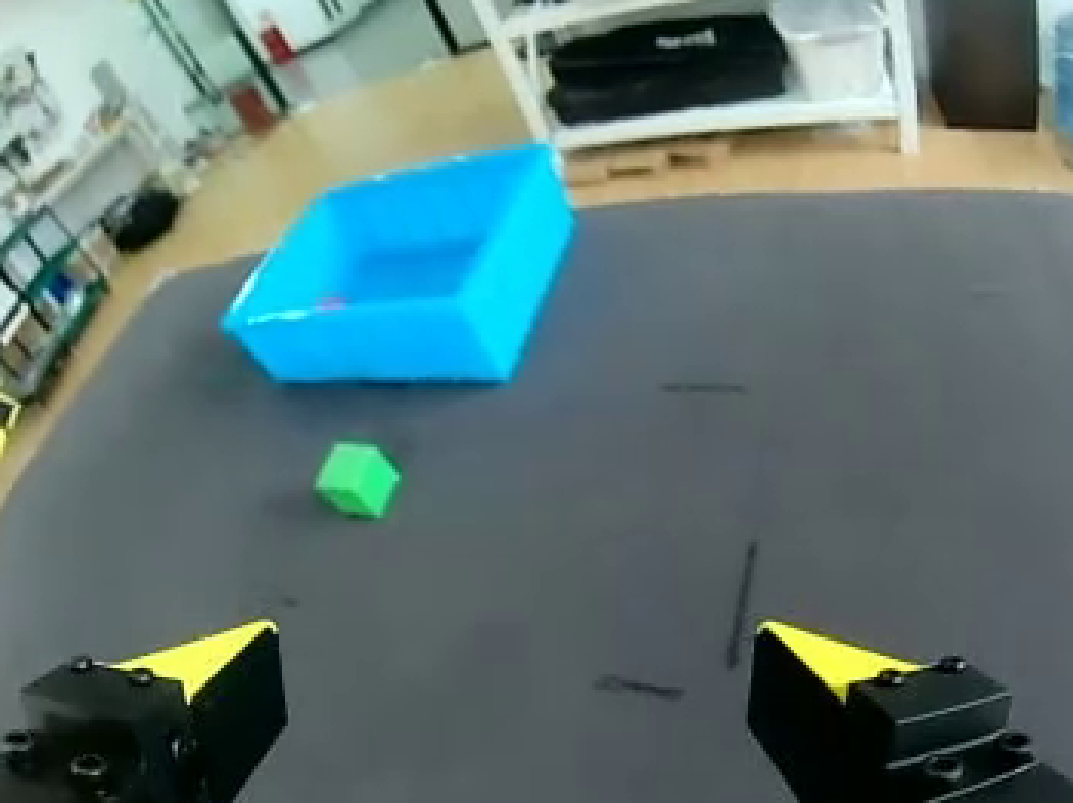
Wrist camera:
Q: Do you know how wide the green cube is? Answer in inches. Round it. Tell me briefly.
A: 2 inches or so.
